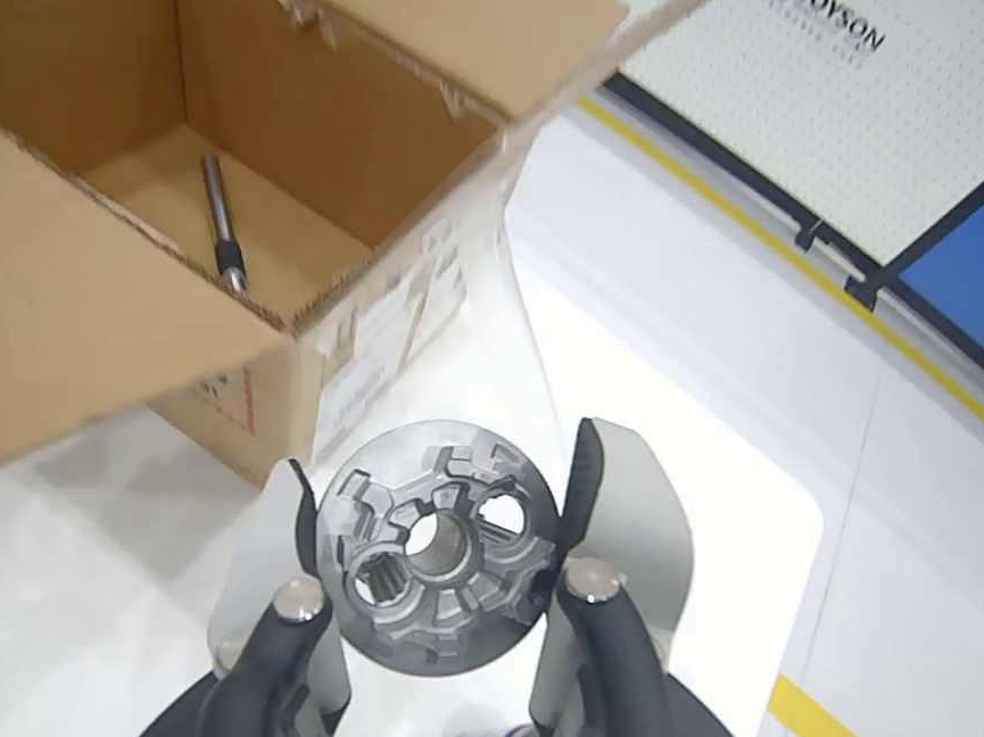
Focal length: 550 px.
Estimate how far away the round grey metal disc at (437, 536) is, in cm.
11.0
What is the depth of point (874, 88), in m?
1.589
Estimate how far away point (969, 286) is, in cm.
171.8
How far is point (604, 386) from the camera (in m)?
0.467
